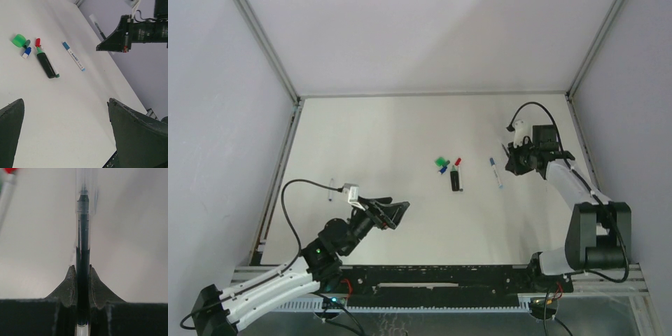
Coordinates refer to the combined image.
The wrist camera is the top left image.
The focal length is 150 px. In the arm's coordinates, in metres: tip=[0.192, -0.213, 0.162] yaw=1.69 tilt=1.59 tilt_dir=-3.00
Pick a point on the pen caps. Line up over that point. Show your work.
Pen caps: at (19, 39)
Where the gripper would land: (7, 146)
Error right in the image ≈ -0.042 m, ignoring height (the point only appears right of the landing spot because of the viewpoint)
Error up in the image ≈ 0.249 m
Image right, in the arm's axes = (cos(yaw), sin(yaw)) = (cos(1.69), sin(1.69)) = (-0.119, 0.993)
Image up, in the arm's axes = (-sin(yaw), cos(yaw)) = (-0.993, -0.119)
Move = error right × image right + error up × image up = -0.042 × (-0.119, 0.993) + 0.249 × (-0.993, -0.119) = (-0.242, -0.071) m
Target = tip + move = (0.192, -0.213) + (-0.242, -0.071) = (-0.050, -0.284) m
Length of the move = √((-0.242)² + (-0.071)²) = 0.252 m
Lined up before moving (within 0.02 m)? 0.252 ≥ 0.02, so no
